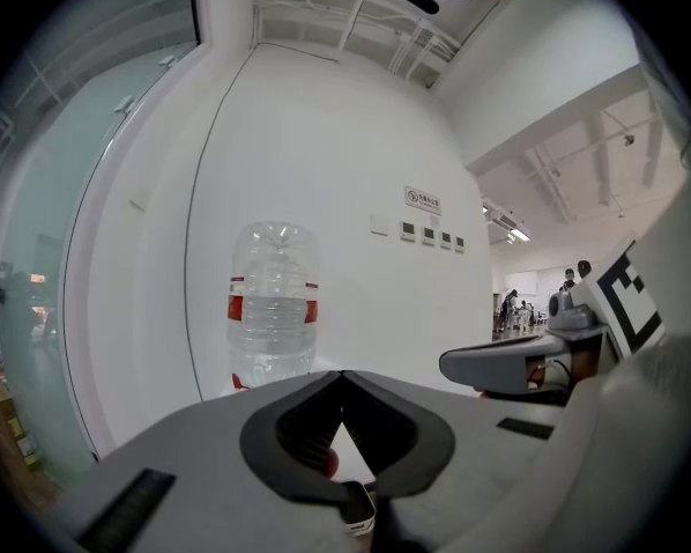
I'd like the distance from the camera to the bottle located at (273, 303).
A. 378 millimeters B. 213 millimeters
A.
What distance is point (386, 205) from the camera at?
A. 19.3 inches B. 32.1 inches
B.
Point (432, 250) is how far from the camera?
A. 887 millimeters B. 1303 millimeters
A.
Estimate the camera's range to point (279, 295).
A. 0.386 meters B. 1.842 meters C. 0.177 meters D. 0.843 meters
A.
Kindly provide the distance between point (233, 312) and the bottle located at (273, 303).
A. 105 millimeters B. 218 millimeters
A.
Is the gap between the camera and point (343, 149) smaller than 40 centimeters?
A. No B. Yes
A.
